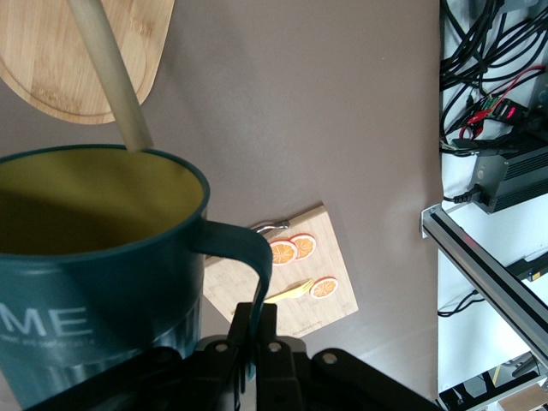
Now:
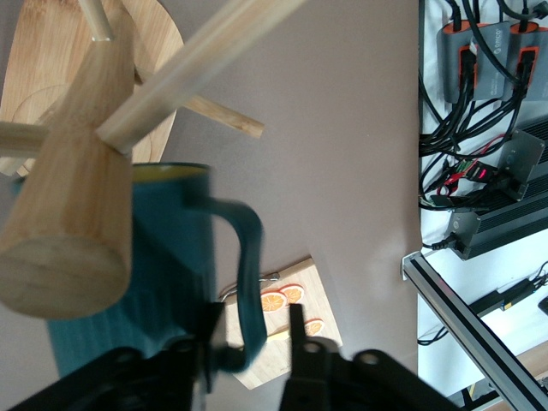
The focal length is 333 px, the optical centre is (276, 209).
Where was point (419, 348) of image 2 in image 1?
[440, 320]
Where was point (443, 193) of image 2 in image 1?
[466, 136]
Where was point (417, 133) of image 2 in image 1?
[438, 59]
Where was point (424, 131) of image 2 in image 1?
[445, 56]
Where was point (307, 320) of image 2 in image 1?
[320, 278]
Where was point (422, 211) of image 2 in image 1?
[443, 156]
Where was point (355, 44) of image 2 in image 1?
out of view
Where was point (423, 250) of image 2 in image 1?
[444, 204]
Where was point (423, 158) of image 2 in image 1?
[444, 92]
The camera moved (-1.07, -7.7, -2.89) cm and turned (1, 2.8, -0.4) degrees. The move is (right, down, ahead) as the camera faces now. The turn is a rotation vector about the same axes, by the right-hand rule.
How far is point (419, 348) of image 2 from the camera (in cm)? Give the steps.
Match in image 1: (440, 320)
Lens distortion: small
Without the rotation = (440, 320) rotated by (-1, -2.8, 0.4) degrees = (420, 325)
Shift in y = 325 − 348 = -23 px
Pixels from centre = 325 − 209 = 116 px
Depth = (focal length × move down − pixels from centre × move ahead) ÷ shift = (333 × (-7.7) − 116 × (-2.89)) ÷ (-23) = (-2564.1 − (-335.24)) ÷ (-23) = -2228.86 ÷ (-23) = 96.9 cm
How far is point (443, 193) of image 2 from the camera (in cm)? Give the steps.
Match in image 1: (466, 136)
Lens distortion: small
Without the rotation = (466, 136) rotated by (-1, -2.8, 0.4) degrees = (445, 145)
Shift in y = 145 − 193 = -48 px
Pixels from centre = 145 − 209 = -64 px
Depth = (focal length × move down − pixels from centre × move ahead) ÷ shift = (333 × (-7.7) − (-64) × (-2.89)) ÷ (-48) = (-2564.1 − 184.96) ÷ (-48) = -2749.06 ÷ (-48) = 57.3 cm
